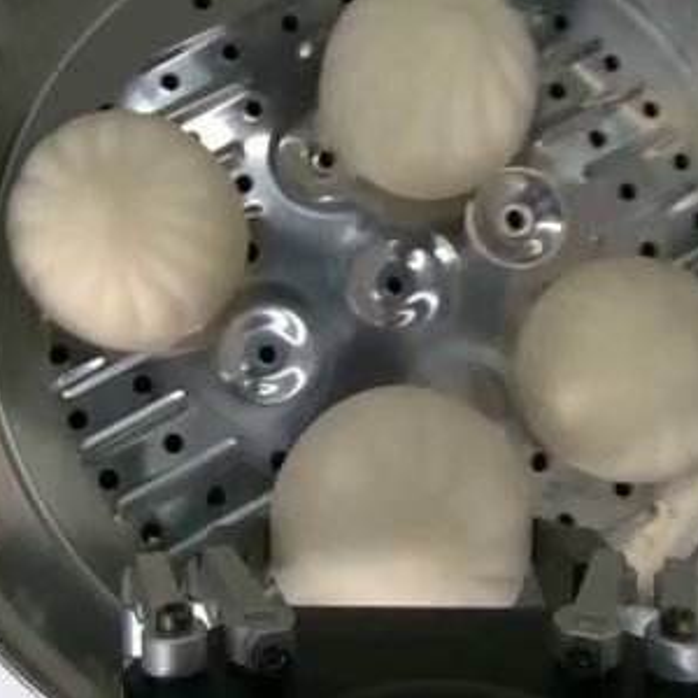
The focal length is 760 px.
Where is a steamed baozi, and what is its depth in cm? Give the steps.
Pixel: (399, 499)
Opposite edges: (275, 495), (531, 495)
Size in the image = 531 - 275 = 256 px
True size ~ 7.7 cm
Distance = focal length * true size / size in the image = 760 * 7.7 / 256 = 22.9 cm
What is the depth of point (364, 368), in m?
0.268
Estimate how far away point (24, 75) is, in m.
0.255
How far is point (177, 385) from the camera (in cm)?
26.4
